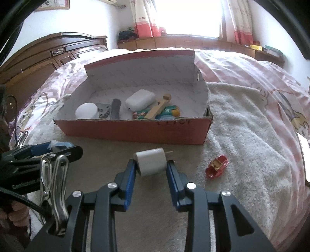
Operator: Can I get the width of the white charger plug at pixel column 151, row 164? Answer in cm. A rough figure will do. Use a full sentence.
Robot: A grasp on the white charger plug at pixel column 151, row 164 requires a jaw opening of about 3 centimetres.
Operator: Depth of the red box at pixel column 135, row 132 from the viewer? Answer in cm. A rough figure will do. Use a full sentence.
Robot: Relative to the camera, the red box at pixel column 135, row 132 sits at a depth of 15 centimetres.
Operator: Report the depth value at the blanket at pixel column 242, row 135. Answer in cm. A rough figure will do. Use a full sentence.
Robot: The camera is separated from the blanket at pixel column 242, row 135 by 15 centimetres.
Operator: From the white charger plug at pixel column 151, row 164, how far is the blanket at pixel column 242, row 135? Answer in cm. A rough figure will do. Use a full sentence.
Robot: The white charger plug at pixel column 151, row 164 and the blanket at pixel column 242, row 135 are 15 centimetres apart.
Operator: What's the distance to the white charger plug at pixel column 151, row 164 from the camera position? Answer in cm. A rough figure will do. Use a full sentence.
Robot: Relative to the camera, the white charger plug at pixel column 151, row 164 sits at a depth of 11 centimetres.
